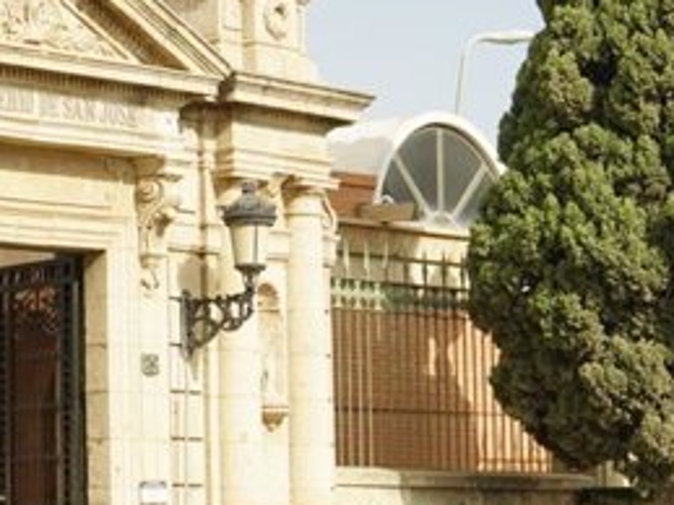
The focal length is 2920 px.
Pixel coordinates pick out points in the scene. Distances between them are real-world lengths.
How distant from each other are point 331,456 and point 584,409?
3441 mm

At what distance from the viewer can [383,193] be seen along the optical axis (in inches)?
1349

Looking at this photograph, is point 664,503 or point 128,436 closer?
point 128,436

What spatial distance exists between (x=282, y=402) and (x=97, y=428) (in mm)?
2271

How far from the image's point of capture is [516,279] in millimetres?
31363

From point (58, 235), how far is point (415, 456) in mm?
6745

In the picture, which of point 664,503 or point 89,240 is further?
point 664,503

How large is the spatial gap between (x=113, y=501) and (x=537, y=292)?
252 inches

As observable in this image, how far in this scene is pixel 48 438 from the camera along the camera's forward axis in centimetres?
2782

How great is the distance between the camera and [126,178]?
89.8ft

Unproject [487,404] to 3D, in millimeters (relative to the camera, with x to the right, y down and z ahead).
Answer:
(1701, 1716, 32883)

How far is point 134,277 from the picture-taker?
2720cm

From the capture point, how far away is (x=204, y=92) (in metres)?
27.4

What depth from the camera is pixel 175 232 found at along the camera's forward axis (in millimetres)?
27682

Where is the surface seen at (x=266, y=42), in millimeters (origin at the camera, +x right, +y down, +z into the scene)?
(-686, -2052, 28812)

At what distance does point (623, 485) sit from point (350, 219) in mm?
4761

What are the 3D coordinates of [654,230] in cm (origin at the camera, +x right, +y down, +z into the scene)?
(340, -24, 3123)

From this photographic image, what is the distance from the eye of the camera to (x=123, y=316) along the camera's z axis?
27094mm

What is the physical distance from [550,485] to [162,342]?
684 centimetres

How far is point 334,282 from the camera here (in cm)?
3064
